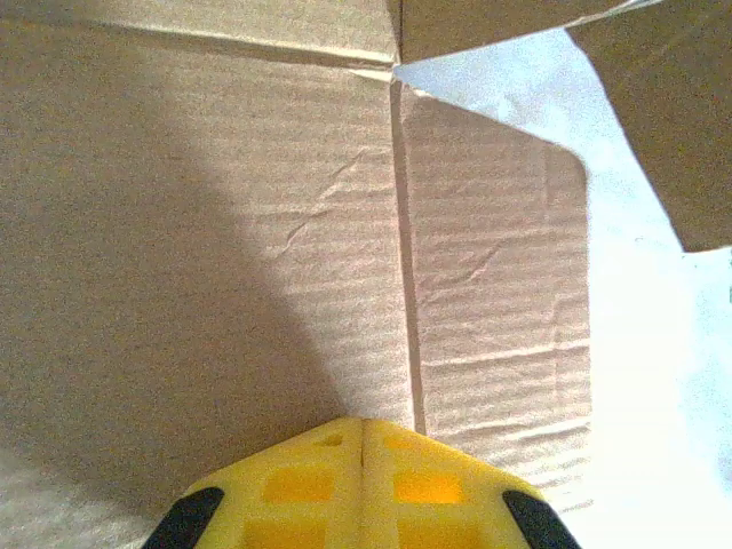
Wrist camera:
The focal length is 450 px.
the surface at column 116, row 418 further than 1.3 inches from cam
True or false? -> true
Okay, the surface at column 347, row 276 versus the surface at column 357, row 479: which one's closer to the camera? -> the surface at column 357, row 479
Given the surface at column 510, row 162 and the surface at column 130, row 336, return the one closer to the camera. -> the surface at column 130, row 336
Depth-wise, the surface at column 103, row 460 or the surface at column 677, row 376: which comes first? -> the surface at column 103, row 460
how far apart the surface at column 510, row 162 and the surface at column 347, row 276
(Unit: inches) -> 2.3 inches
